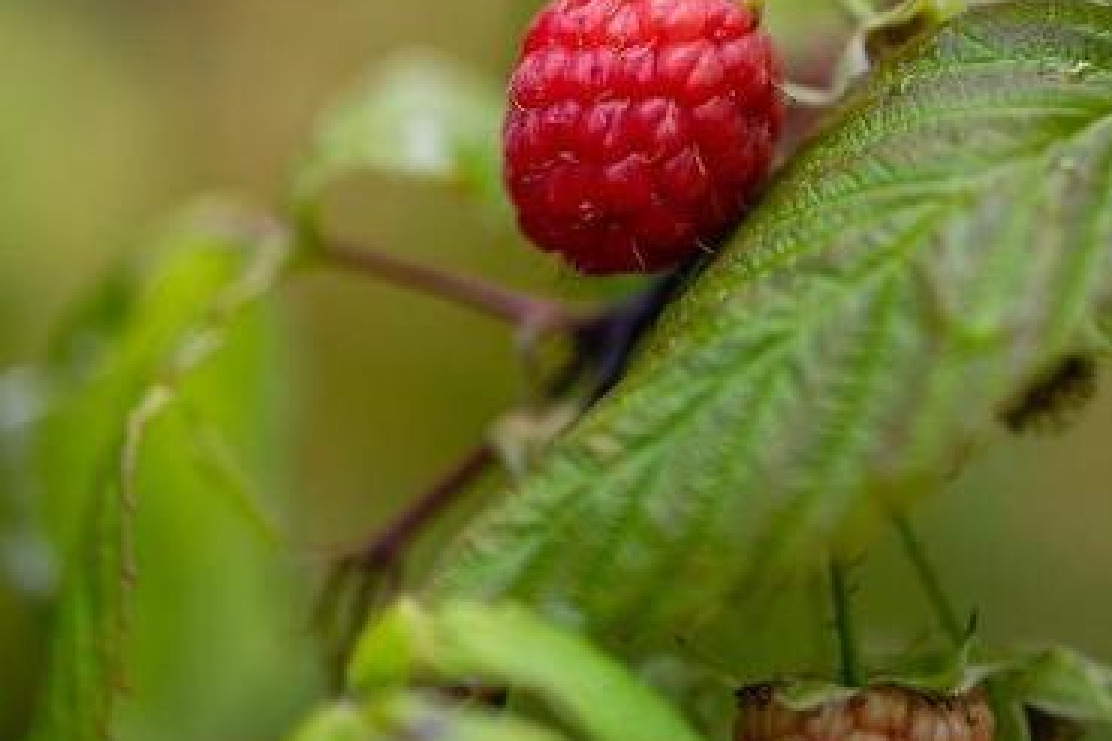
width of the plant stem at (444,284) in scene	0.1 in
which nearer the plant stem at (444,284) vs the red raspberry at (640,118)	the red raspberry
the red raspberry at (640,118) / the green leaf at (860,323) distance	1.2 in
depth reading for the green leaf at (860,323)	7.4 in
